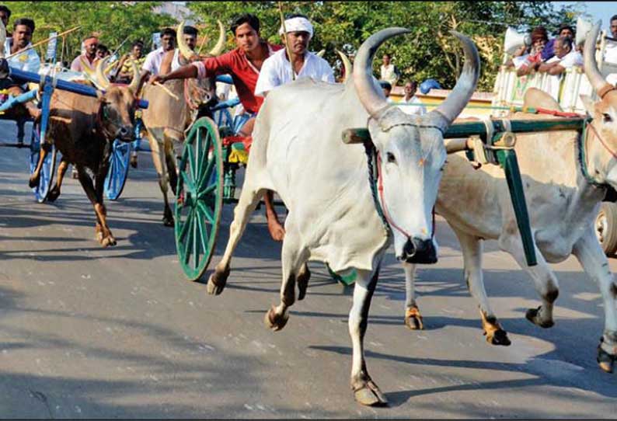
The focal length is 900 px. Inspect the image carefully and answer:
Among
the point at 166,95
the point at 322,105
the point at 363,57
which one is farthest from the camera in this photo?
the point at 166,95

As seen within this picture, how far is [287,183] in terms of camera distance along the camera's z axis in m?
5.80

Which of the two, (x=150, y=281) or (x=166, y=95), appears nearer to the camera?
(x=150, y=281)

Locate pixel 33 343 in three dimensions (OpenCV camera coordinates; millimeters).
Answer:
(-1674, 810, 5445)

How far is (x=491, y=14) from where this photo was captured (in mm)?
20516

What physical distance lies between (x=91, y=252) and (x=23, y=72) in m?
1.75

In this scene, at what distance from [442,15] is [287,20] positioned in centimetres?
1370

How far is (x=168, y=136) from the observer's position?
978cm

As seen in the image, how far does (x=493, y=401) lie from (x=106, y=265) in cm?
379

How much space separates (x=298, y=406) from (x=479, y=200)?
2295mm

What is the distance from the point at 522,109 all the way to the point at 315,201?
2.23m

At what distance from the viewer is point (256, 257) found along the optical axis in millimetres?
8602

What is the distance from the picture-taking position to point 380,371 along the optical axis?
5488mm

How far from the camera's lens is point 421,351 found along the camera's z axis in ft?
19.9

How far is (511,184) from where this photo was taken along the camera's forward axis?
206 inches

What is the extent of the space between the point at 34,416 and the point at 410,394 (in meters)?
2.05

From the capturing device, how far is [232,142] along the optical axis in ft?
23.5

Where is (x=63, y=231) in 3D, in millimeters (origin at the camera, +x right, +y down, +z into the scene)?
(-2399, 209, 8766)

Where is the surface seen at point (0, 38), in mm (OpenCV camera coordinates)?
(-2712, -1515, 7887)

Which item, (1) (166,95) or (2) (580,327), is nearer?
(2) (580,327)

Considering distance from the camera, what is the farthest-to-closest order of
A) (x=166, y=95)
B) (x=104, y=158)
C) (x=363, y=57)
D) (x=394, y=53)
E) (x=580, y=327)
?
(x=394, y=53) → (x=166, y=95) → (x=104, y=158) → (x=580, y=327) → (x=363, y=57)

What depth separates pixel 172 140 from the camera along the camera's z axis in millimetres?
9750

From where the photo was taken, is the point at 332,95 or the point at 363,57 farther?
the point at 332,95
